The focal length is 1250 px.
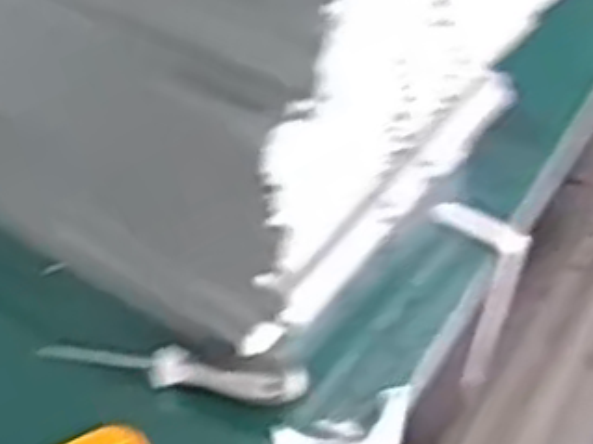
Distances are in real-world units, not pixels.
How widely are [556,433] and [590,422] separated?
29 millimetres

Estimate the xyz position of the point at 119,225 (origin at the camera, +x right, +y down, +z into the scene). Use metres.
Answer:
(-0.108, 0.002, 0.759)

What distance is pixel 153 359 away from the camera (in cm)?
74.0

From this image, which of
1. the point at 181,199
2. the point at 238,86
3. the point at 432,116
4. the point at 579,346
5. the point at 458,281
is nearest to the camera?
the point at 238,86

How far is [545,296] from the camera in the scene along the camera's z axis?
1.121 meters

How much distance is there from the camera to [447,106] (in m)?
0.785

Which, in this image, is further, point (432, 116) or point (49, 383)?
point (49, 383)

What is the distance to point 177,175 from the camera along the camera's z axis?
691mm

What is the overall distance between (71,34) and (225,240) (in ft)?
0.467

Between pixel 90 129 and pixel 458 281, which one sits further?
pixel 458 281

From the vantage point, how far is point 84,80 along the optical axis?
69.8 cm

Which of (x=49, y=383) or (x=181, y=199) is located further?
(x=49, y=383)

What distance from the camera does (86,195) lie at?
0.764m

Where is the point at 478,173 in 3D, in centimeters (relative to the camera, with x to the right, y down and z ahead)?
(18.0, -4.8, 126.5)

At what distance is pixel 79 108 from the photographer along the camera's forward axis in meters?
0.721

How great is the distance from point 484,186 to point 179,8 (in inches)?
27.25

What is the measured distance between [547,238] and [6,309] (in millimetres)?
478

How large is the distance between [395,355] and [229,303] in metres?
0.237

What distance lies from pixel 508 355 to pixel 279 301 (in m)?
0.397

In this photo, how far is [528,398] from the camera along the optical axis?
1030mm

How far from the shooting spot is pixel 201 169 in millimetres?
670

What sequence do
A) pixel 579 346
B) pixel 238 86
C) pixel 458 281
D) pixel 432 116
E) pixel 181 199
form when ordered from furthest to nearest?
pixel 579 346 → pixel 458 281 → pixel 432 116 → pixel 181 199 → pixel 238 86

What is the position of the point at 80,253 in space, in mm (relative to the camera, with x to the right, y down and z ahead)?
(-140, 20, 801)
